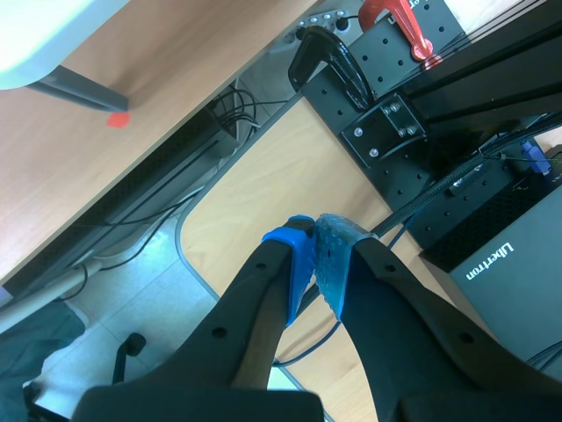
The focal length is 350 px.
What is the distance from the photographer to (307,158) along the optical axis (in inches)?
16.33

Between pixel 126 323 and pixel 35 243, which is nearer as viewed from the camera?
pixel 35 243

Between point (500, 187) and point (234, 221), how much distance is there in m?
0.327

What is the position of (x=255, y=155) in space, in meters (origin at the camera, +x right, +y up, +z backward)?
(-0.033, 0.075, -0.411)

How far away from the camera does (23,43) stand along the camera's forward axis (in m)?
0.191

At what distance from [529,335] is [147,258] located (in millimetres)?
1056

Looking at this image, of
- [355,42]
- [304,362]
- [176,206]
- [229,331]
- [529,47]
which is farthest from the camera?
[176,206]

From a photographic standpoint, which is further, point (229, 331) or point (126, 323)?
point (126, 323)

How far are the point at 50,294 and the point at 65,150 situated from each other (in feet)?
2.139

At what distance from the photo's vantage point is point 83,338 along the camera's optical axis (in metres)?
1.167

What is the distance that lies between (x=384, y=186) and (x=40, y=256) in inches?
21.90

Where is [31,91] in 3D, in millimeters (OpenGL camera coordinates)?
(-294, 148, -399)

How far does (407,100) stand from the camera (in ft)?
1.114

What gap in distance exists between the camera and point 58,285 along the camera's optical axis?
922mm

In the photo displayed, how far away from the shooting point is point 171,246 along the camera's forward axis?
1.144 meters

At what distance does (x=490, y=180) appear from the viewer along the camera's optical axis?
1.368 ft

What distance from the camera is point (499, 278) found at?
1.150 feet

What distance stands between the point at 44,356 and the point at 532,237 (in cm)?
120.6

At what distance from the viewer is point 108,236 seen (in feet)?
2.297

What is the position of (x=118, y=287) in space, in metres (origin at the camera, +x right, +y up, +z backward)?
(-0.551, -0.232, -1.150)

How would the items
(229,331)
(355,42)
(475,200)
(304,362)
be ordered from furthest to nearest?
1. (304,362)
2. (475,200)
3. (355,42)
4. (229,331)

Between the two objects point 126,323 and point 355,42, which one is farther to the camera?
point 126,323

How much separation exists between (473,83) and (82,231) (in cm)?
58.7
